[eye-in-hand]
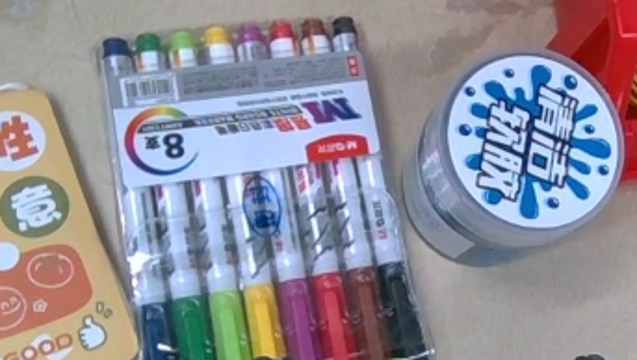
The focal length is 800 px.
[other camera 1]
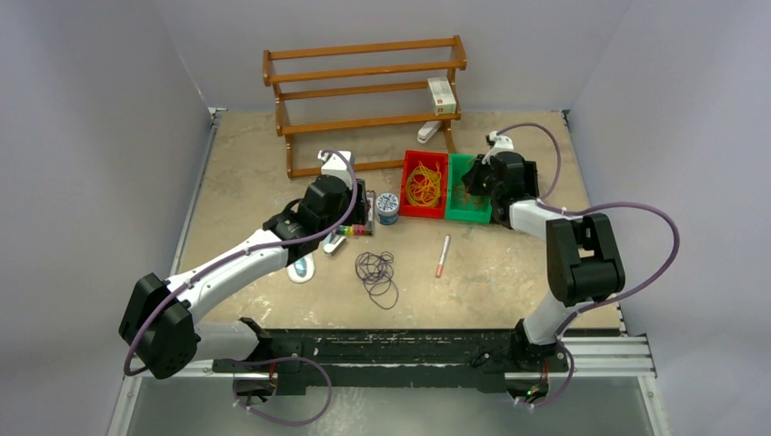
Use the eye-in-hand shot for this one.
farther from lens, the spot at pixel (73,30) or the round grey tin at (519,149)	The spot at pixel (73,30)
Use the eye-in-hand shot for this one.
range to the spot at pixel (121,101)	30.6 cm
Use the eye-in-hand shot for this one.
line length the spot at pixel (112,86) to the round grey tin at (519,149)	14.9 cm
